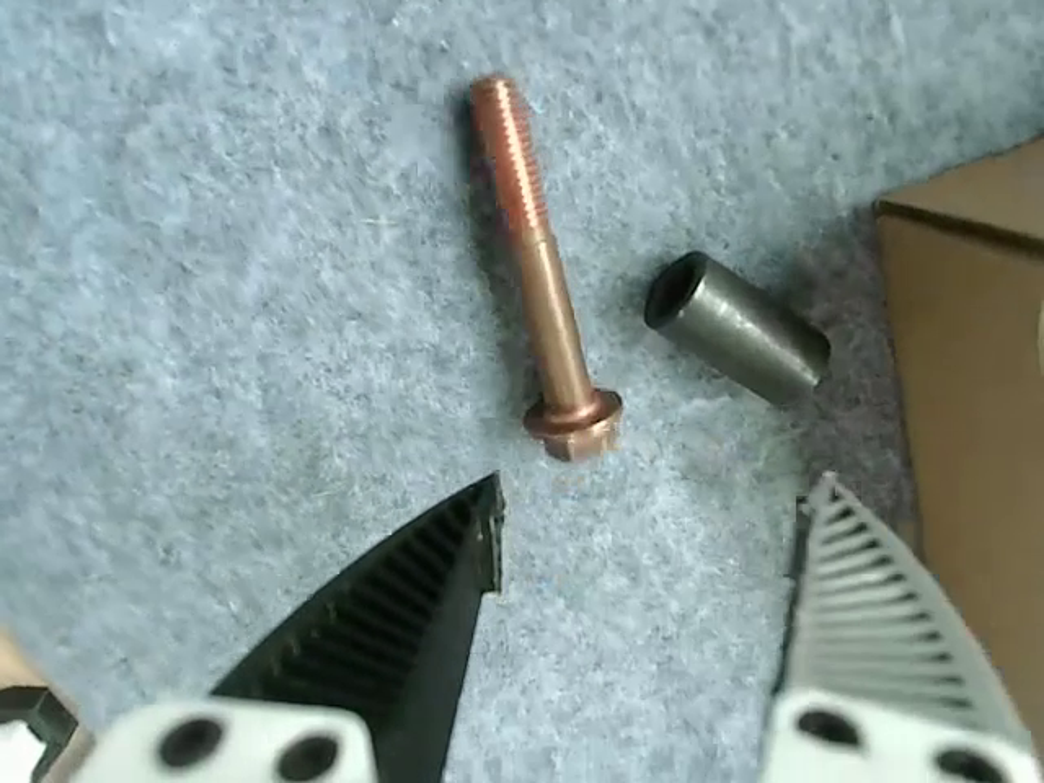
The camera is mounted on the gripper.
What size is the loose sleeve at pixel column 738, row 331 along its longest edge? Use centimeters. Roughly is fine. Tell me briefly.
around 4 cm
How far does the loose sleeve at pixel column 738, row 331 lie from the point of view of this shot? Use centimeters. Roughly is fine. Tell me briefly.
Roughly 14 cm from the viewpoint.
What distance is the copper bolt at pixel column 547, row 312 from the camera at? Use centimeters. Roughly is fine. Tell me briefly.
Depth: 14 cm.
